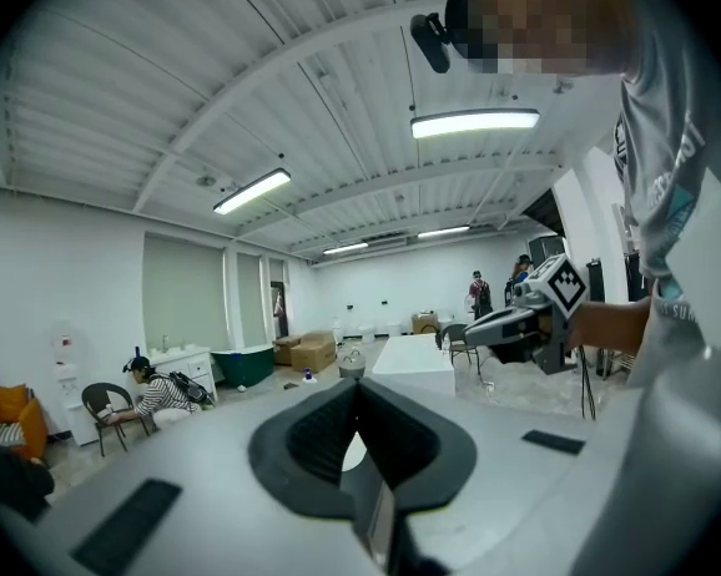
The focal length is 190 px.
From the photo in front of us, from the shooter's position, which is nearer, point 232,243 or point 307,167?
point 307,167

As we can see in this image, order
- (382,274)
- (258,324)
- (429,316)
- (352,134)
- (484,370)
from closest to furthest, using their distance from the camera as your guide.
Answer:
(352,134)
(484,370)
(258,324)
(429,316)
(382,274)

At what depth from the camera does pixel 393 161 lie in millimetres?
2073

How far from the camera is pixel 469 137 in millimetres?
1649

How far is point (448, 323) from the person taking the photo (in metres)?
4.748

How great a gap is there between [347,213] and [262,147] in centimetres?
205.9

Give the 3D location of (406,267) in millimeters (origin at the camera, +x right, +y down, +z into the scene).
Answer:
(1268, -574, 5153)

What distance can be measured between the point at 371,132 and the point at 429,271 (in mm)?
4012

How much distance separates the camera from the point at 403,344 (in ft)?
8.178

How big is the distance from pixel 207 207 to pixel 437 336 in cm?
387.1

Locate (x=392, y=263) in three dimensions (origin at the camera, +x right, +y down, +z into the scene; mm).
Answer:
(897, -687, 5244)

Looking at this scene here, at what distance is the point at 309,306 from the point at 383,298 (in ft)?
7.392

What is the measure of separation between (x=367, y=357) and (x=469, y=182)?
377.5cm

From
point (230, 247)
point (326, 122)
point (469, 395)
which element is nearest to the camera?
point (326, 122)

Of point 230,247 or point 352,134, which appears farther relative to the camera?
point 230,247

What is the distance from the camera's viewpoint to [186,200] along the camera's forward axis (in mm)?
1894

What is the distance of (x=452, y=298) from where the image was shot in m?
4.885

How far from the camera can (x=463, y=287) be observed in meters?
4.799

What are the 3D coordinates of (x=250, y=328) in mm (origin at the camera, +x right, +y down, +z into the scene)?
(-2344, 867, 3600)

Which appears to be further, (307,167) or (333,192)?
(333,192)

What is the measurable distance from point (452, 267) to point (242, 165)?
198.06 inches

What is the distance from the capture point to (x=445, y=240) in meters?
4.707

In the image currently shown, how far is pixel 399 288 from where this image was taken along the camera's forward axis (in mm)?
5217
